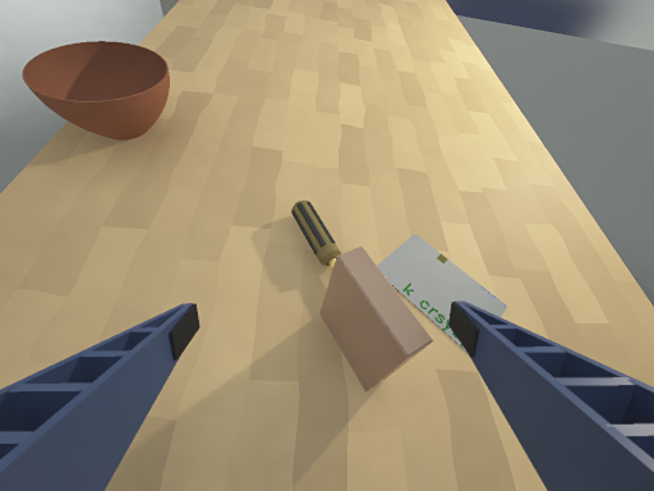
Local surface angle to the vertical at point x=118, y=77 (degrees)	30°
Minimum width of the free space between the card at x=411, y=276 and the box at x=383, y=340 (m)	0.041 metres
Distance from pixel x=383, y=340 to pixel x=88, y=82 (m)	0.332 metres
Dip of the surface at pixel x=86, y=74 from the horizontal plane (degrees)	64°
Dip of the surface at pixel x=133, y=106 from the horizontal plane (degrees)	78°
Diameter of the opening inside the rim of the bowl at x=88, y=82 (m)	0.095 metres
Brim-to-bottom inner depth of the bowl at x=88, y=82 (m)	0.043 metres
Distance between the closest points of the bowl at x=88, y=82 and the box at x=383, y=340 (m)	0.202 metres
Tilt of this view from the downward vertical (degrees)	37°
